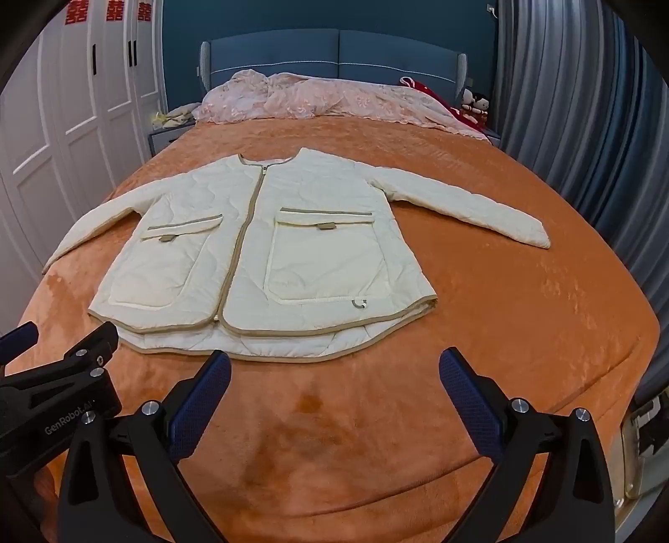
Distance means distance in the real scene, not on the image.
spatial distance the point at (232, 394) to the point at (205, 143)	39.7 inches
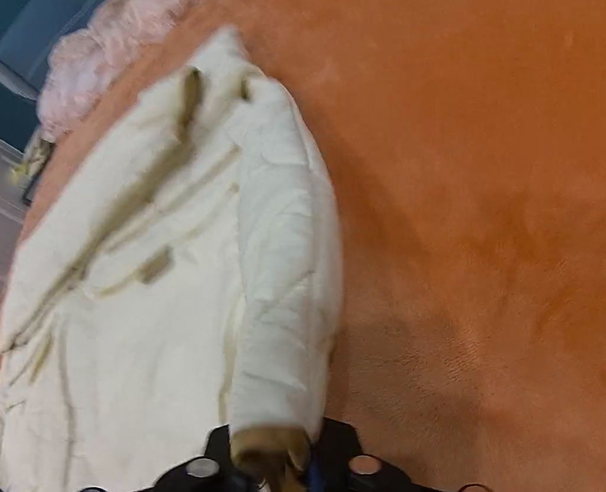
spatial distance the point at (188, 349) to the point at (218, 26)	24.4 inches
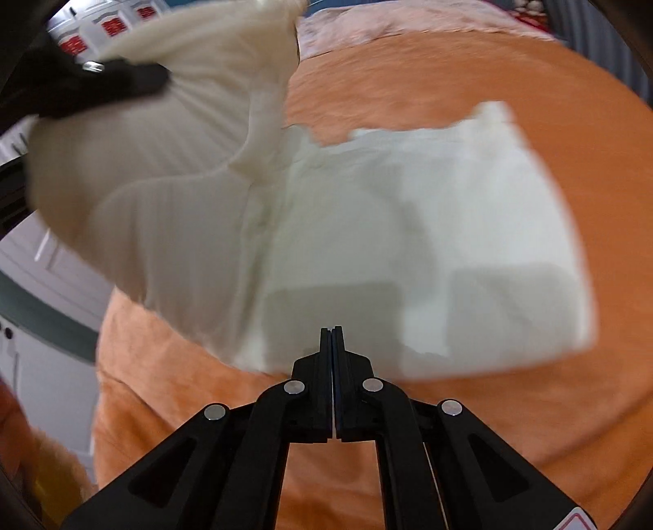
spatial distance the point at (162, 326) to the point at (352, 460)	12.1 inches
